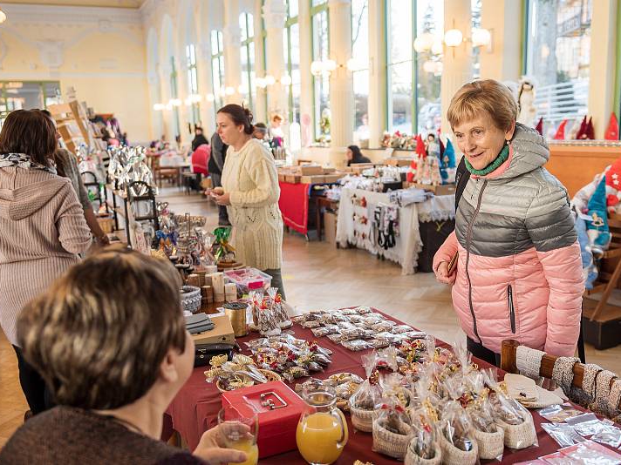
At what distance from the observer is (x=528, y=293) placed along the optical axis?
210 centimetres

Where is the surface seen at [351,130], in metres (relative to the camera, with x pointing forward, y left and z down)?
(12.27, -0.83, -2.05)

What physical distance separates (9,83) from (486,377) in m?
27.3

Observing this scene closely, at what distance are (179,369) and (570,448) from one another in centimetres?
103

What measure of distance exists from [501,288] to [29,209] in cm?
198

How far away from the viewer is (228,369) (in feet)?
6.63

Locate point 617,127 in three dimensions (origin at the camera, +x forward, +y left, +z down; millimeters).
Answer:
(6568, -3317, -1134)

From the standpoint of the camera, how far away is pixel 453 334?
462 centimetres

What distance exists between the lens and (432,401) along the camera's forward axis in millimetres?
1578

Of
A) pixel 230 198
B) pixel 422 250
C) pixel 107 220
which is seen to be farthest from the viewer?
pixel 422 250

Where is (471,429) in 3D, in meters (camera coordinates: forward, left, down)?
(1.47, -0.39, 0.47)

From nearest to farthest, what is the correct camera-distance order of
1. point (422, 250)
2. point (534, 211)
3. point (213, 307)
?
point (534, 211) < point (213, 307) < point (422, 250)

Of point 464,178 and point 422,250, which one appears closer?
point 464,178

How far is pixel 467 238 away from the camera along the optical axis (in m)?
2.22

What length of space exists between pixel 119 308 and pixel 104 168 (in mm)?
5635

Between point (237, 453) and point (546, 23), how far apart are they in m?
7.81

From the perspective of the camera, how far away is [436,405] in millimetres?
1568

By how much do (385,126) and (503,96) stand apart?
33.0 feet

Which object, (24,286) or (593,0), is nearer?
(24,286)

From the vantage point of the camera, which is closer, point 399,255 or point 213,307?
point 213,307

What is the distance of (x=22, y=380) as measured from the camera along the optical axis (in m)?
3.01

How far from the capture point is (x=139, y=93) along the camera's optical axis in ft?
90.4

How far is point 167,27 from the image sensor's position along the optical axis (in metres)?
23.8
